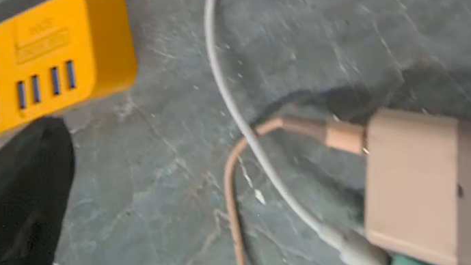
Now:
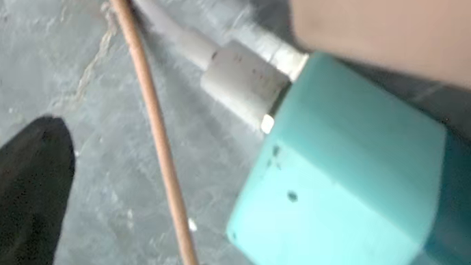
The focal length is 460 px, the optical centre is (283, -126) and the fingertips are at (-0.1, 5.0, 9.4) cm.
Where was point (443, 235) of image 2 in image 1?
out of view
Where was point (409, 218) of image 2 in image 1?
out of view
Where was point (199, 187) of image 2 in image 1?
out of view
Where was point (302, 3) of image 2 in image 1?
[371, 213]
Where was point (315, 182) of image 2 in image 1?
out of view
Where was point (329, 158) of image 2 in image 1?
out of view
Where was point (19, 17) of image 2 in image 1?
[141, 213]
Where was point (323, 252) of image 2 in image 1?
out of view
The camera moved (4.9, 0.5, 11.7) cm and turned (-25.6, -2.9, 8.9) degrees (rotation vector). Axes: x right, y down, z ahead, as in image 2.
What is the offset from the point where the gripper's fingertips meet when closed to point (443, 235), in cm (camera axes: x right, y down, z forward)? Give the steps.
Match in image 1: out of view, so can't triangulate
Depth ≈ 8.1 cm
Right of the camera ≈ 2.8 cm
Down from the camera ≈ 6.0 cm
From the fingertips = (right, down, depth) - fingertips = (2.8, 6.0, 8.1) - (-0.1, 5.0, 9.4) = (2.9, 1.0, -1.3) cm
Between the fingers? maybe
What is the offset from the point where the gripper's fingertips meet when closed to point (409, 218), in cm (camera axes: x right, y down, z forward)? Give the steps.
Match in image 1: out of view, so can't triangulate
Depth ≈ 8.1 cm
Right of the camera ≈ 2.2 cm
Down from the camera ≈ 5.7 cm
From the fingertips = (right, down, depth) - fingertips = (2.2, 5.7, 8.1) - (-0.1, 5.0, 9.4) = (2.3, 0.7, -1.3) cm
Between the fingers? maybe
